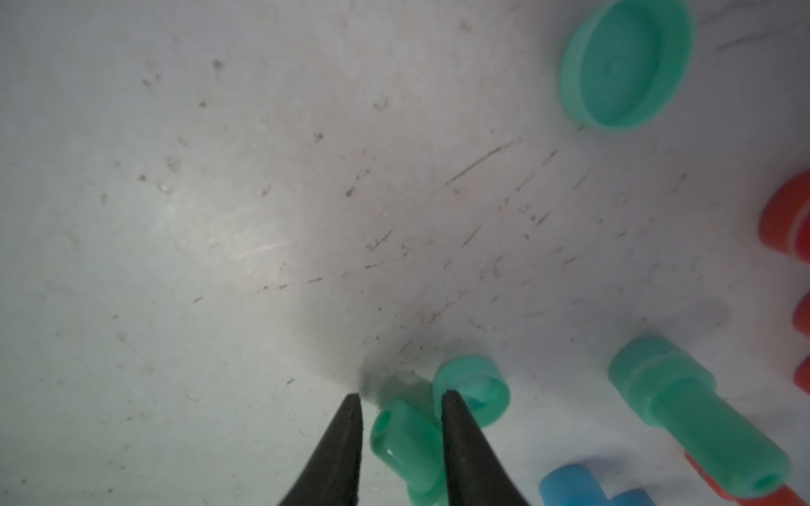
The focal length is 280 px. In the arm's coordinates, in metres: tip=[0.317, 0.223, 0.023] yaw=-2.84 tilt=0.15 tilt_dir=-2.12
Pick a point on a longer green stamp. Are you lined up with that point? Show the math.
Longer green stamp: pixel (696, 421)
Where the gripper would land: (401, 408)
Error right in the image ≈ 0.087 m
Error up in the image ≈ 0.004 m
Image right, in the arm's axes = (cos(yaw), sin(yaw)) = (cos(-2.84), sin(-2.84)) = (-0.955, -0.297)
Image up, in the arm's axes = (-sin(yaw), cos(yaw)) = (0.297, -0.955)
Move = error right × image right + error up × image up = 0.087 × (-0.955, -0.297) + 0.004 × (0.297, -0.955) = (-0.082, -0.030) m
New position = tip + move = (0.317, 0.223) + (-0.082, -0.030) = (0.235, 0.193) m
Distance to move = √((-0.082)² + (-0.030)²) = 0.087 m
Lined up (within 0.02 m)? 0.087 ≥ 0.02, so no
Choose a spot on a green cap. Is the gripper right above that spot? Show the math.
Green cap: pixel (473, 390)
Where the gripper would land: (401, 408)
Error right in the image ≈ 0.026 m
Error up in the image ≈ 0.000 m
Image right, in the arm's axes = (cos(yaw), sin(yaw)) = (cos(-2.84), sin(-2.84)) = (-0.955, -0.297)
Image up, in the arm's axes = (-sin(yaw), cos(yaw)) = (0.297, -0.955)
Move = error right × image right + error up × image up = 0.026 × (-0.955, -0.297) + 0.000 × (0.297, -0.955) = (-0.025, -0.008) m
New position = tip + move = (0.317, 0.223) + (-0.025, -0.008) = (0.292, 0.215) m
Distance to move = √((-0.025)² + (-0.008)²) = 0.026 m
Lined up (within 0.02 m)? 0.026 ≥ 0.02, so no
